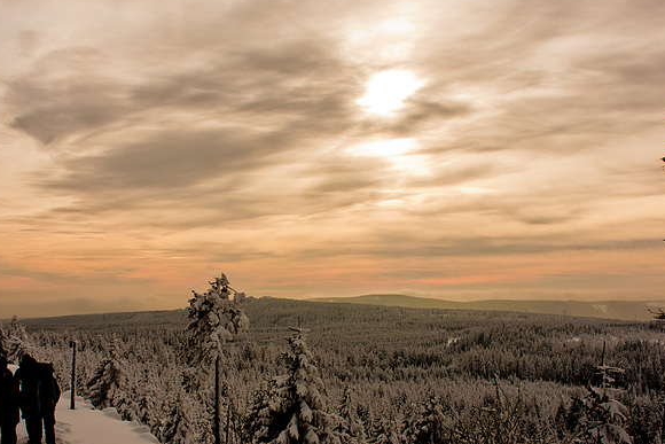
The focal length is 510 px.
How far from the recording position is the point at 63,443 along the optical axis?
12.6 meters

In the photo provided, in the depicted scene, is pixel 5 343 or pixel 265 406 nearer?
pixel 265 406

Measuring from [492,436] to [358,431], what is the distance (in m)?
39.0

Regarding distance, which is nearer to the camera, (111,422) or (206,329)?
(111,422)

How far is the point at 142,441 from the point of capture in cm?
1573

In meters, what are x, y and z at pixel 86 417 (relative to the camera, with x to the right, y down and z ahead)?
(-9.73, 7.70, 18.86)

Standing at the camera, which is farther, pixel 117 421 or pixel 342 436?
pixel 342 436

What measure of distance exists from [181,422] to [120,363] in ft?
34.0

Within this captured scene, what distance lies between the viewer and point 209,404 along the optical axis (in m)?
41.3

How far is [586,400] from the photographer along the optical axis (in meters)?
16.7

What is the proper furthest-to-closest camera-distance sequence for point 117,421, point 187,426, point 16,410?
1. point 187,426
2. point 117,421
3. point 16,410

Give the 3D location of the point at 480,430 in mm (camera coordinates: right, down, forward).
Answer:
(6732, 9629, 23510)

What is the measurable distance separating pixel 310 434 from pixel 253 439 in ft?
15.5

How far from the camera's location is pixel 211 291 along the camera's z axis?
26959 mm

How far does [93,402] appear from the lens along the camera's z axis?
4269 cm

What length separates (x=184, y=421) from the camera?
38.1m

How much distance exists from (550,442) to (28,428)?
24807mm

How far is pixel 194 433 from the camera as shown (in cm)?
4476

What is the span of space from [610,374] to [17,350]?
44830 mm

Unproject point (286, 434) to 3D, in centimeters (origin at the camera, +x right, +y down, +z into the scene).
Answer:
(-212, 949, 2205)

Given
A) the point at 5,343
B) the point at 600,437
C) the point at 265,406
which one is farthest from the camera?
the point at 5,343

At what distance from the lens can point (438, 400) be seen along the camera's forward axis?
91.2ft

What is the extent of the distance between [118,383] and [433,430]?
2970 centimetres
